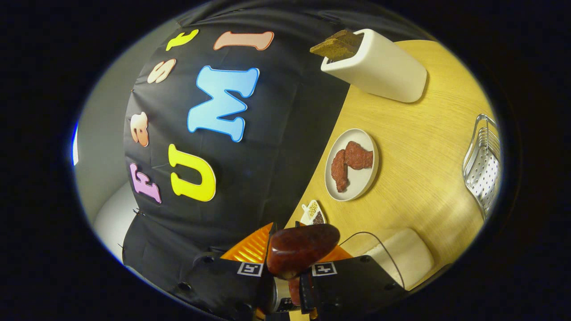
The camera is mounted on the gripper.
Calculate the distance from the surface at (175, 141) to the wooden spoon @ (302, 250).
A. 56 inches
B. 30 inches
B. 30 inches
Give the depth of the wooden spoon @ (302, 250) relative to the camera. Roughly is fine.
2 inches
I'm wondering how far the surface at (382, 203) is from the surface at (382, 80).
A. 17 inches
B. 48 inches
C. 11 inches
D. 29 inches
C. 11 inches
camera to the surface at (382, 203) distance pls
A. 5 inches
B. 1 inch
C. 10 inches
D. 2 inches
C. 10 inches
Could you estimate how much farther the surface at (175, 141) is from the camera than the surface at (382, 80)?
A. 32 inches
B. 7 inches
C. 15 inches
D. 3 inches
C. 15 inches
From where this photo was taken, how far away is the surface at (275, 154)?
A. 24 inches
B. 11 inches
A. 24 inches
